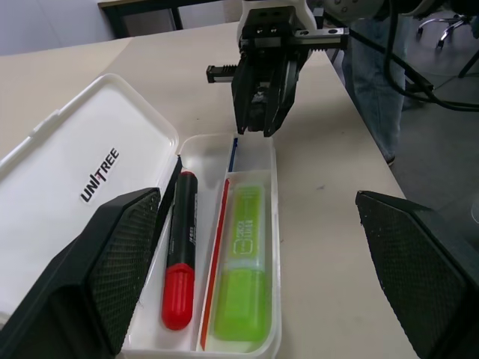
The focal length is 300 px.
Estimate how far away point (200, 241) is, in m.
0.21
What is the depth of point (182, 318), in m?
0.17
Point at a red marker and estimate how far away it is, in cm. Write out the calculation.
Location: (179, 262)
Opposite edges: (168, 250), (195, 251)
Size in the image = √((195 - 168)² + (251 - 250)²) = 27 px
Real size ≈ 1.8 cm
Depth = focal length · real size / size in the image = 300 · 1.8 / 27 = 20.0 cm
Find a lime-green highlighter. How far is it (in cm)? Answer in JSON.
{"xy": [241, 271], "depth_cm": 18.2}
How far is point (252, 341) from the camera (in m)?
0.15
